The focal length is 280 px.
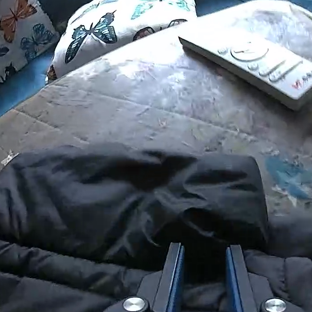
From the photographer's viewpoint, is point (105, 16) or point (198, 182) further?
point (105, 16)

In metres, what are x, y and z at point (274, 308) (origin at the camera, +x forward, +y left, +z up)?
(0.066, -0.033, -0.045)

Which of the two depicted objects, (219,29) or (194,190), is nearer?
(194,190)

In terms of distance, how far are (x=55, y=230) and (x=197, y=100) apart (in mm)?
131

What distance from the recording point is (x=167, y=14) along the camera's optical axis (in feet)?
2.401

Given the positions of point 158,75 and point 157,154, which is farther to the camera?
point 158,75

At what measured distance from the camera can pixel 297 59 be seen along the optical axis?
17.3 centimetres

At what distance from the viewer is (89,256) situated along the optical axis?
13.4cm

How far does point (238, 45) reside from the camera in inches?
8.04

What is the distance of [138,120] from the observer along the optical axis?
0.207 metres

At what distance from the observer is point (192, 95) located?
0.668 ft

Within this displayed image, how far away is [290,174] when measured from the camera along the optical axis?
0.142 metres

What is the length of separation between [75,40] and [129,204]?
86.7cm

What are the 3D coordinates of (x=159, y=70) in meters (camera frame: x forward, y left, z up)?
(0.235, -0.002, 0.075)

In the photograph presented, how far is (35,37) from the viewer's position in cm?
109.5

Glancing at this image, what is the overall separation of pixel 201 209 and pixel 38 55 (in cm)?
128.4

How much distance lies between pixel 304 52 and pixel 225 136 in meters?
0.104
